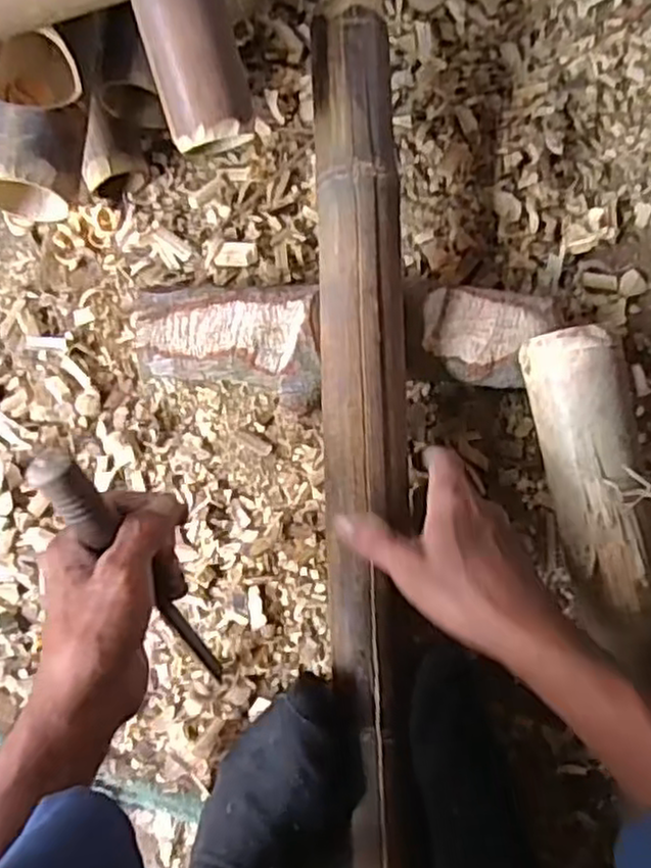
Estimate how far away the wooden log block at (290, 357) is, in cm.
57.7
